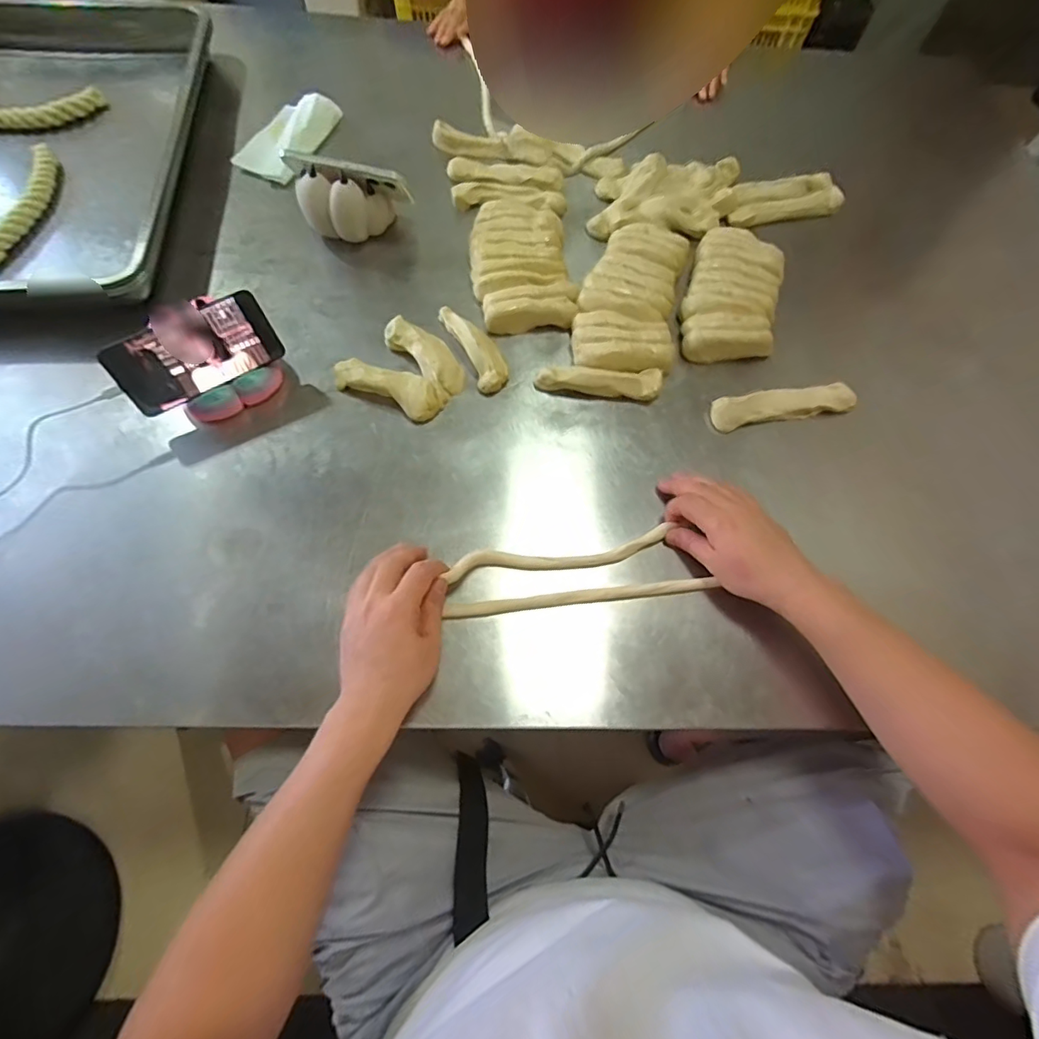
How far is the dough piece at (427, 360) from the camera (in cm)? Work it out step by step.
Opposite edges: (389, 322), (465, 387)
True size across the view ~ 12.3 cm
Apparent size = sqrt((465 - 389)**2 + (387 - 322)**2) = 100 px
Focal length ~ 500 px
Depth = focal length * true size / apparent size = 500 * 12.3 / 100 = 61.5 cm
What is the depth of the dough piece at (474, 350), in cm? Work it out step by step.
Opposite edges: (445, 306), (494, 394)
True size across the view ~ 12.6 cm
Apparent size = sqrt((494 - 445)**2 + (394 - 306)**2) = 101 px
Depth = focal length * true size / apparent size = 500 * 12.6 / 101 = 62.4 cm
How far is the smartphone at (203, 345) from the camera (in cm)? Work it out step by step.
Opposite edges: (114, 381), (264, 312)
True size across the view ~ 18.2 cm
Apparent size = sqrt((264 - 114)**2 + (381 - 312)**2) = 165 px
Depth = focal length * true size / apparent size = 500 * 18.2 / 165 = 55.2 cm
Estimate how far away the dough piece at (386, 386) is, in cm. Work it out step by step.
Opposite edges: (336, 363), (442, 409)
True size across the view ~ 13.6 cm
Apparent size = sqrt((442 - 336)**2 + (409 - 363)**2) = 116 px
Depth = focal length * true size / apparent size = 500 * 13.6 / 116 = 58.6 cm
